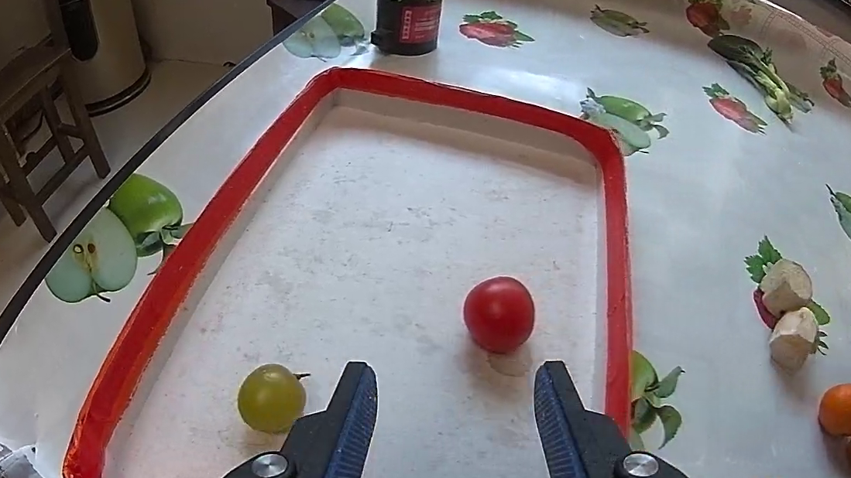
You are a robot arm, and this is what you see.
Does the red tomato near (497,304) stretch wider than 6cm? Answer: nope
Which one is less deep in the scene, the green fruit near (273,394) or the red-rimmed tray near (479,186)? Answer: The green fruit, I think.
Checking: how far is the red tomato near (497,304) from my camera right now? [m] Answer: Estimated at 0.203m.
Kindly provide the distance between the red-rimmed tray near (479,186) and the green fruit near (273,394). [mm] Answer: The distance is about 176mm.
